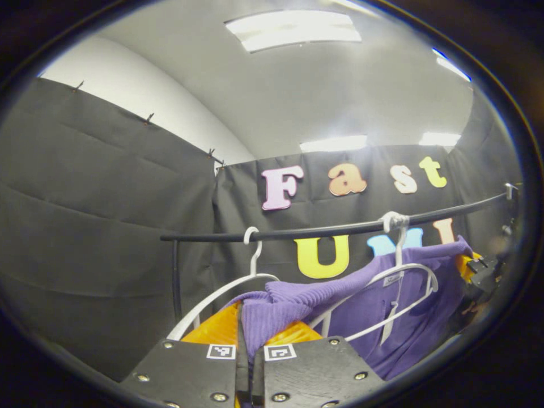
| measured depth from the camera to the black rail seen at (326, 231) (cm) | 27 |
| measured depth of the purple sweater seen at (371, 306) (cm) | 19 |
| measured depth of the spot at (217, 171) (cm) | 135 |
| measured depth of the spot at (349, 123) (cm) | 225 |
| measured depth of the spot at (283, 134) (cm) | 258 |
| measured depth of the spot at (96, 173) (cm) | 52 |
